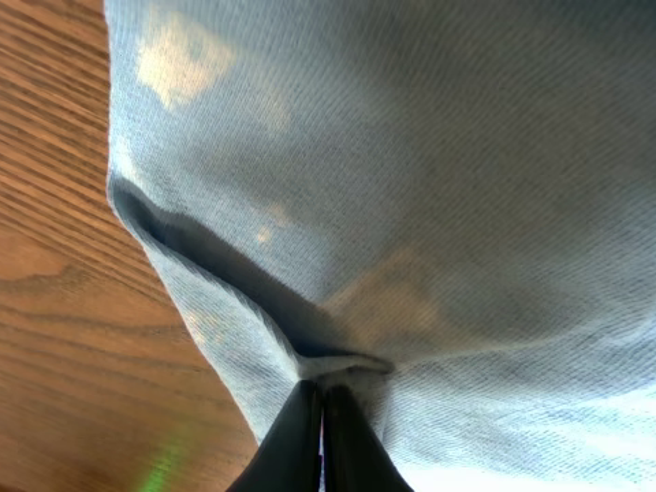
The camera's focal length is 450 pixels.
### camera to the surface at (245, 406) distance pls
Around 11.5 centimetres

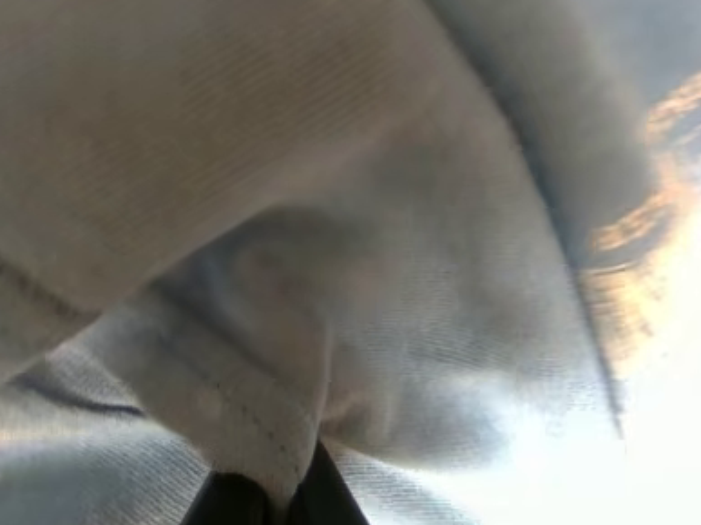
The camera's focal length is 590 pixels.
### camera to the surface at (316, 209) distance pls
Around 9.1 centimetres

